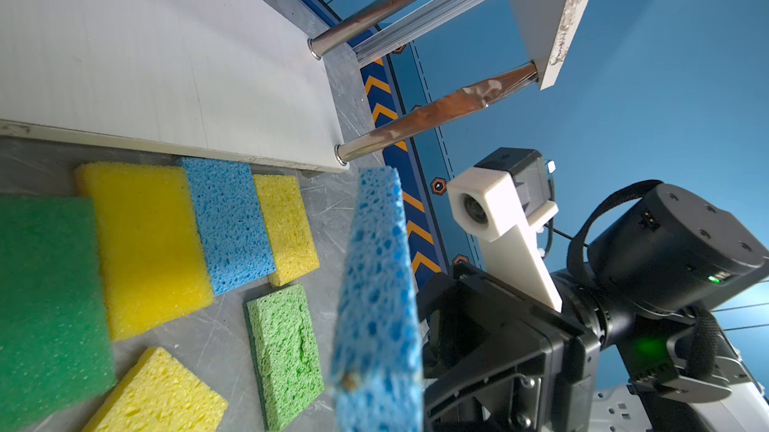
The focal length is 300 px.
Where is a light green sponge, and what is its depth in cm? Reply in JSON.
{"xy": [284, 348], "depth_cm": 31.4}
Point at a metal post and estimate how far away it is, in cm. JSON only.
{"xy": [475, 97], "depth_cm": 36.2}
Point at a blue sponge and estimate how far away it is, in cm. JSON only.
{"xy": [374, 377], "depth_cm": 5.0}
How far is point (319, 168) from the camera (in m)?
0.393
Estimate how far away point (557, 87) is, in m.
0.701
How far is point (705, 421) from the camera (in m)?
0.297
